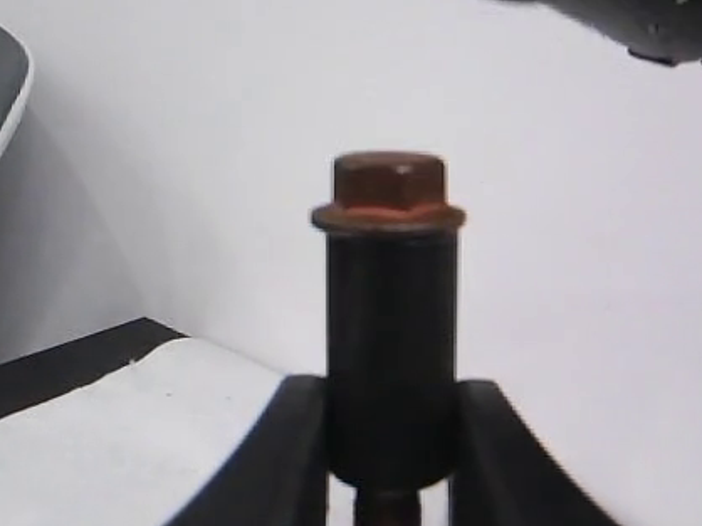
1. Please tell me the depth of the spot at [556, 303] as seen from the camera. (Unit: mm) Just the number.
669
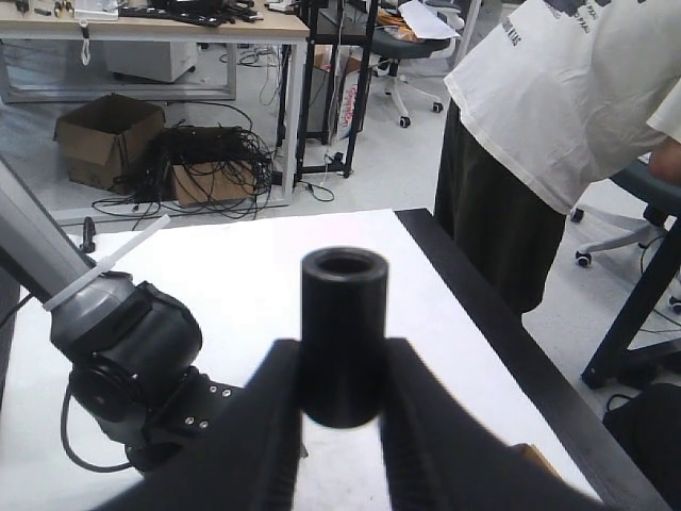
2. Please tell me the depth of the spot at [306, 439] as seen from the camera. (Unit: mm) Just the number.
573
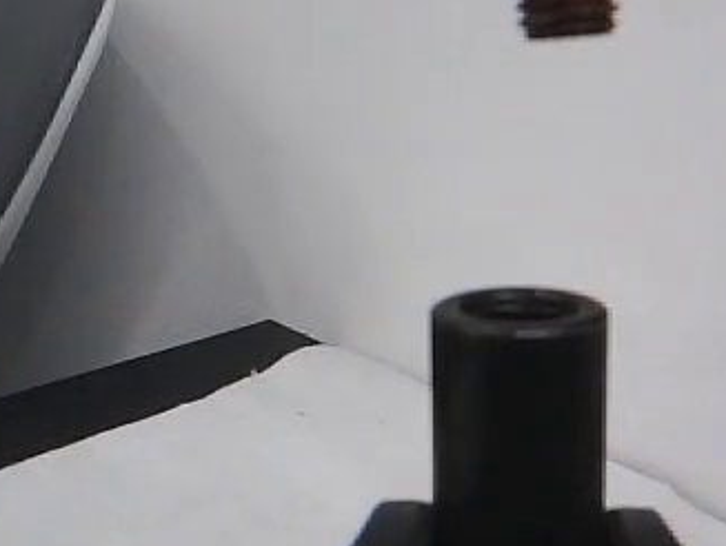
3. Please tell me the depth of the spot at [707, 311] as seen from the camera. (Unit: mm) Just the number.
662
